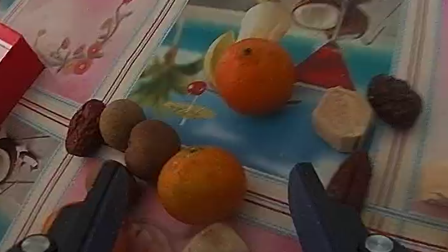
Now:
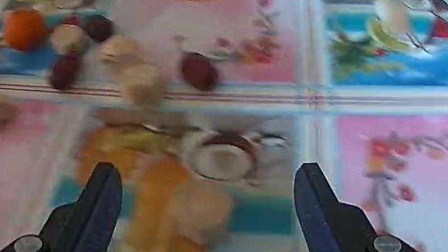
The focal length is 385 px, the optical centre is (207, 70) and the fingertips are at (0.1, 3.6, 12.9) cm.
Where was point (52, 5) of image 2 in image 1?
[283, 14]
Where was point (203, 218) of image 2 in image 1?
out of view
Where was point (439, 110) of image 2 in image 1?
out of view
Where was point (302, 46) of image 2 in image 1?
out of view
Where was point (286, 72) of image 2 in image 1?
out of view
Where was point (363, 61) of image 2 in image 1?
out of view
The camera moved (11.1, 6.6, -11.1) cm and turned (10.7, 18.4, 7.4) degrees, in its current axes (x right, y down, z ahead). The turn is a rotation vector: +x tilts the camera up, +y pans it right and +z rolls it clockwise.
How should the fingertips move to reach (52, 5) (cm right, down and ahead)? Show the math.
Match in image 1: (283, 14)
Lens distortion: too large to triangulate
Depth ≈ 31.6 cm
Right of the camera ≈ -13.7 cm
Down from the camera ≈ -5.7 cm
From the fingertips = (right, down, depth) − fingertips = (-13.7, -5.7, 31.6) − (0.1, 3.6, 12.9) = (-13.8, -9.3, 18.7) cm
Between the fingers? no
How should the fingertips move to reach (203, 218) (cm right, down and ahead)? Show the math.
Match in image 1: out of view, so can't triangulate
Depth ≈ 15.9 cm
Right of the camera ≈ -0.2 cm
Down from the camera ≈ 6.4 cm
From the fingertips = (right, down, depth) − fingertips = (-0.2, 6.4, 15.9) − (0.1, 3.6, 12.9) = (-0.3, 2.8, 3.0) cm
Between the fingers? no
